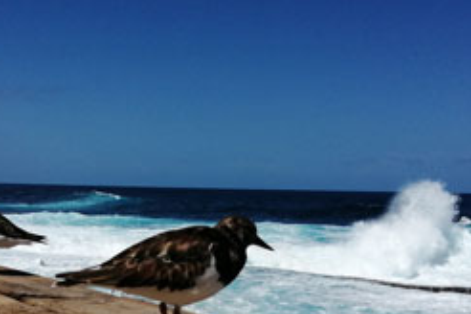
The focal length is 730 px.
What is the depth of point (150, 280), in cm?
69.4
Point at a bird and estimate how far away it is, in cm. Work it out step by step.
Location: (177, 267)
Endpoints: (58, 284), (269, 246)
Apparent span = sqrt((269 - 58)**2 + (284 - 246)**2) = 214 px
True span ~ 21.0 cm
Distance = focal length * true span / apparent span = 730 * 21.0 / 214 = 71.6 cm
